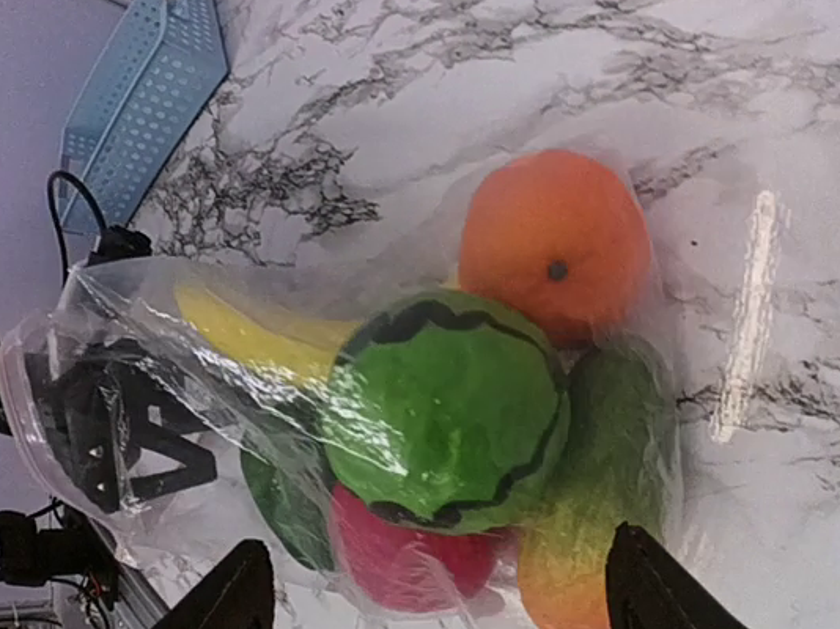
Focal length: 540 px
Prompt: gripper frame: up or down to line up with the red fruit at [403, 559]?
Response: You'd move down.

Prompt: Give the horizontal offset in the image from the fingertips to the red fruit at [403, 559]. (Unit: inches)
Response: It comes to 0.4 inches left.

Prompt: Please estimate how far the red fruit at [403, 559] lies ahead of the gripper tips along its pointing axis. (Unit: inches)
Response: Roughly 2.3 inches ahead of the tips.

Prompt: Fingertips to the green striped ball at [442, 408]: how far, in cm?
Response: The gap is 5.3 centimeters.

